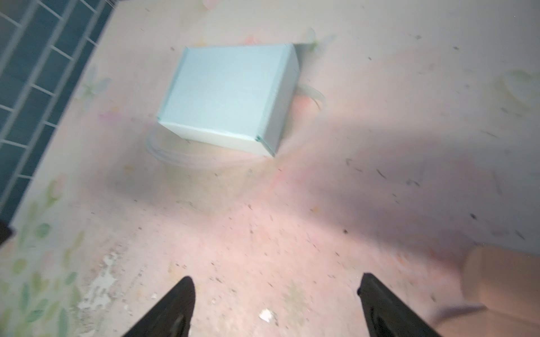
Alignment to the box at (225,104), two components please: lateral and vertical. Roughly is fine. Use a full sentence.
Answer: The horizontal and vertical correction to target the box at (225,104) is 5cm left and 6cm up.
depth from camera for the box at (225,104)
Roughly is fine. Use a full sentence.
Answer: The z-distance from the camera to the box at (225,104) is 21cm.
